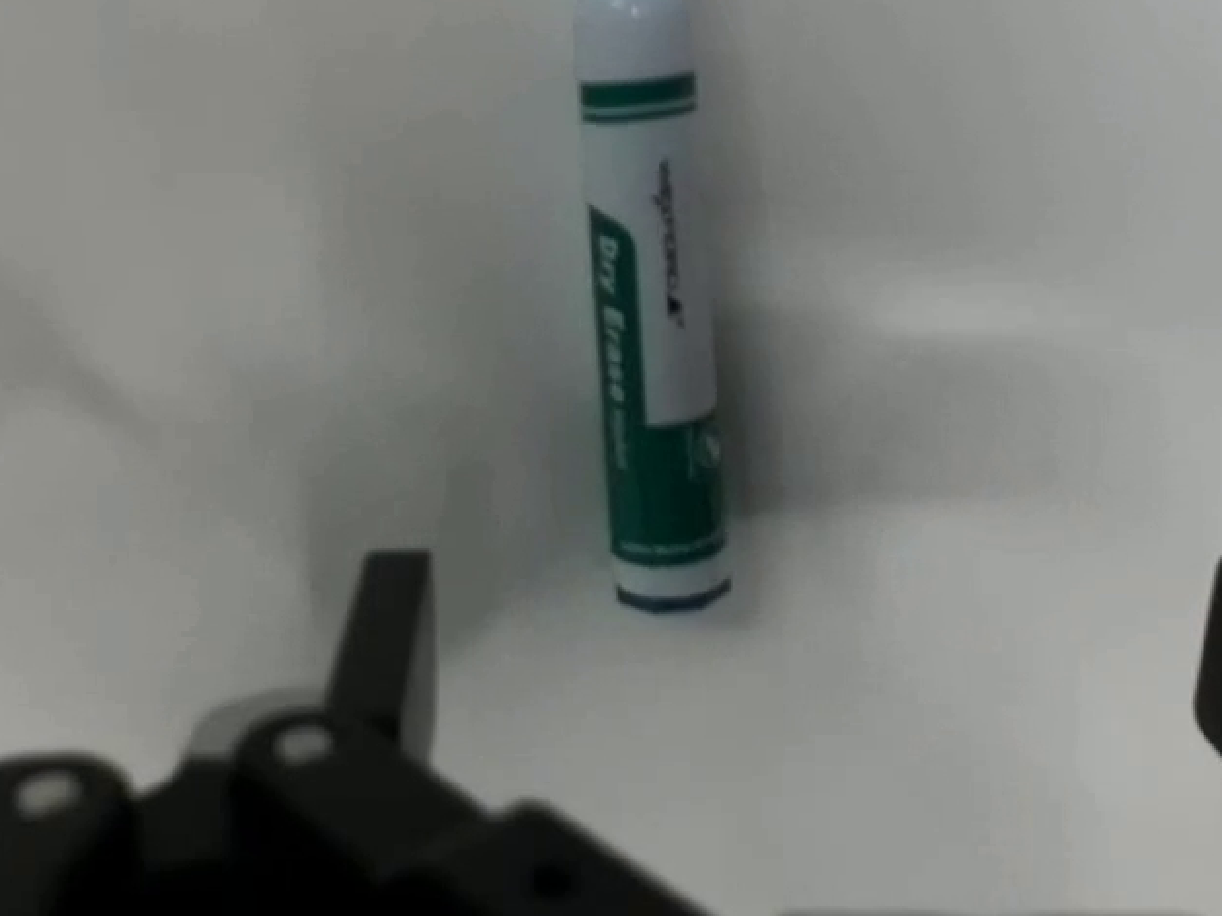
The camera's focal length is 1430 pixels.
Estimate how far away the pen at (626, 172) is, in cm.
21.9
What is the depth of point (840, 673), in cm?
25.7
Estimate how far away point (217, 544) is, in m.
0.249
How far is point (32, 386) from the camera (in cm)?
23.9
